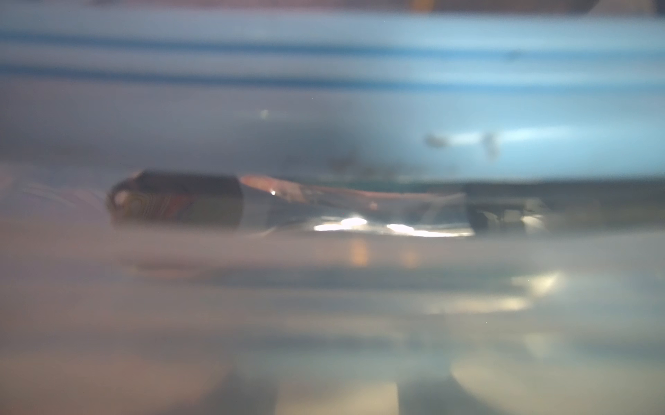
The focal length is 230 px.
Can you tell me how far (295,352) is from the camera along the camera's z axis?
87 millimetres

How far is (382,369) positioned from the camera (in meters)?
0.068

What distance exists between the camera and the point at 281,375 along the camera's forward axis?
0.285 ft
